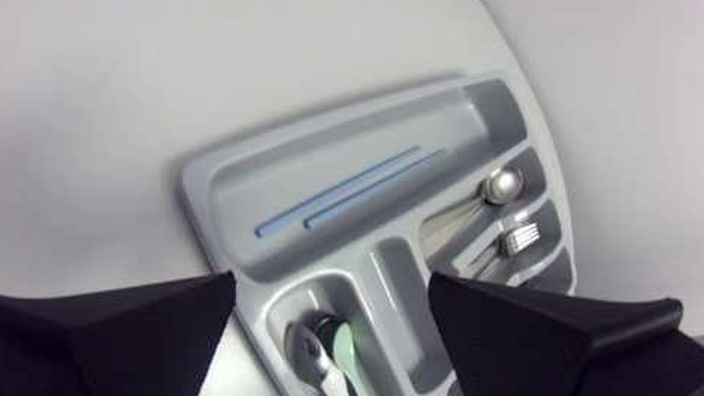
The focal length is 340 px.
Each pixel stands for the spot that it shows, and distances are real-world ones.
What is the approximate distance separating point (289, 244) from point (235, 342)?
76 millimetres

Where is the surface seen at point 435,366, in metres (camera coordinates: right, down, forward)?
(0.067, 0.134, 0.241)

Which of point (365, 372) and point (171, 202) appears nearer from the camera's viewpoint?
point (171, 202)

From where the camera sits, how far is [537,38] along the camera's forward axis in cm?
49.3

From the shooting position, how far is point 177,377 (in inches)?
2.87

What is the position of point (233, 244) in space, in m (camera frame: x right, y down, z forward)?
(-0.075, 0.030, 0.207)

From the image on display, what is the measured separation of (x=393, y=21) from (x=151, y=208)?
0.32 metres

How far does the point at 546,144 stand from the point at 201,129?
1.740 feet

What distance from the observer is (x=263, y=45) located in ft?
0.82

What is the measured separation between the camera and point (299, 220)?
236 mm

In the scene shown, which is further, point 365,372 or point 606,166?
point 606,166

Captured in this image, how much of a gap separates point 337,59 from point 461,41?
0.773 ft

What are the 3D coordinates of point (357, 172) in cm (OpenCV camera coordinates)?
(0.5, -2.0, 27.3)

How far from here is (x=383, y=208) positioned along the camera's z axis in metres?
0.27

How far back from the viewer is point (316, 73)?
273mm

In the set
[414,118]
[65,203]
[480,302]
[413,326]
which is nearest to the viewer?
[480,302]

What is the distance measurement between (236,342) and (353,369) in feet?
0.27

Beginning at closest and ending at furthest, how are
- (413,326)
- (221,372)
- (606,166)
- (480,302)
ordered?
(480,302) < (221,372) < (413,326) < (606,166)

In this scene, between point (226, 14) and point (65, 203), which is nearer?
point (65, 203)

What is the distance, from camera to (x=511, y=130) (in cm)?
36.2

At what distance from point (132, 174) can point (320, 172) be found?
0.443 feet

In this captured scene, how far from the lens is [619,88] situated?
42.1cm

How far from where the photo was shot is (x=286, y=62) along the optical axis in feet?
0.85
